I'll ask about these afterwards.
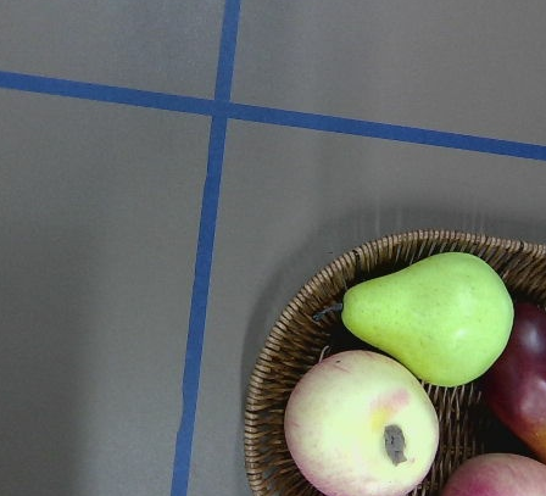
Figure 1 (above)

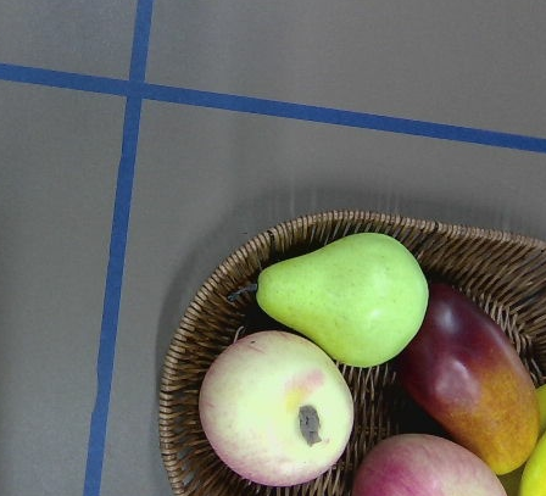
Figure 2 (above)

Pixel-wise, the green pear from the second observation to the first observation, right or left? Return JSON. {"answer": "right"}
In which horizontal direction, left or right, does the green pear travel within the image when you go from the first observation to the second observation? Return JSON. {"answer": "left"}
